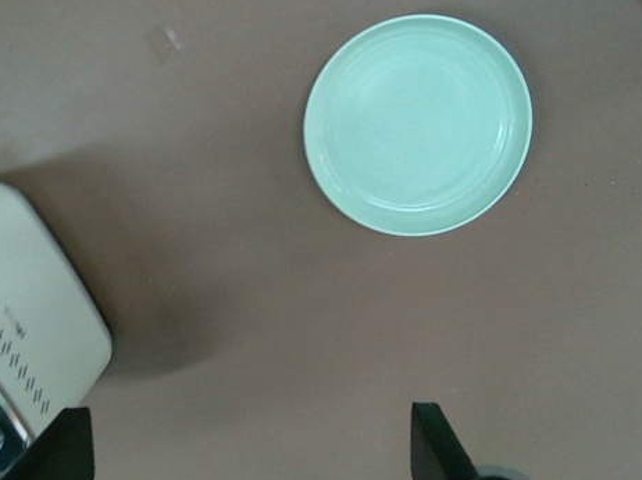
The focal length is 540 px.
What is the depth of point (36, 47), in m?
0.52
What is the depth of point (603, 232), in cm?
51.6
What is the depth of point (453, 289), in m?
0.56
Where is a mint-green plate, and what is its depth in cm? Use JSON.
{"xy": [418, 118], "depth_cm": 49.4}
